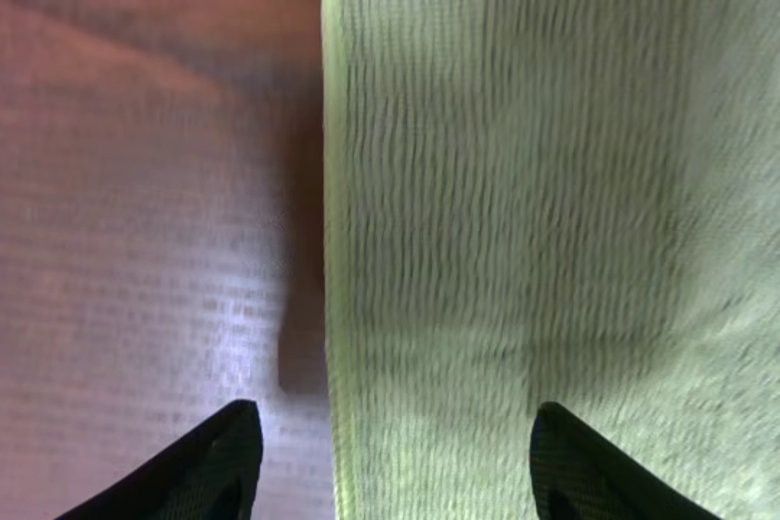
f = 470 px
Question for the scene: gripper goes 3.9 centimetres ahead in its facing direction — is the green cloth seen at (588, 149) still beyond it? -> no
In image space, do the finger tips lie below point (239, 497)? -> no
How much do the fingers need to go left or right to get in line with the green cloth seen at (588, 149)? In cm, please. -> right 4.1 centimetres
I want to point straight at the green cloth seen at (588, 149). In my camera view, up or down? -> up
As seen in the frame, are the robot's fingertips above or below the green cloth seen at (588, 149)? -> below
